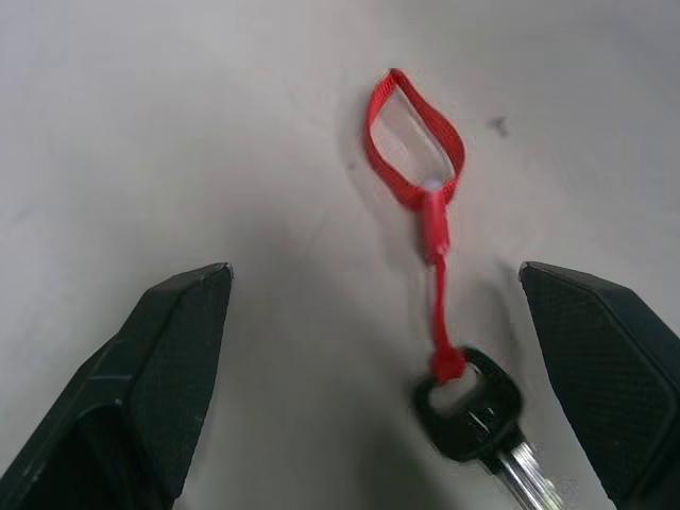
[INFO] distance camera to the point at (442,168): 4.8 inches
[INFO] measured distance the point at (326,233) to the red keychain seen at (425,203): 1.1 inches
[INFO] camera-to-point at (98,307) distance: 3.9 inches
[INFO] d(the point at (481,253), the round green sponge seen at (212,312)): not in this picture
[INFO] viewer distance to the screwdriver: no screwdriver in view
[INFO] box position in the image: box not visible
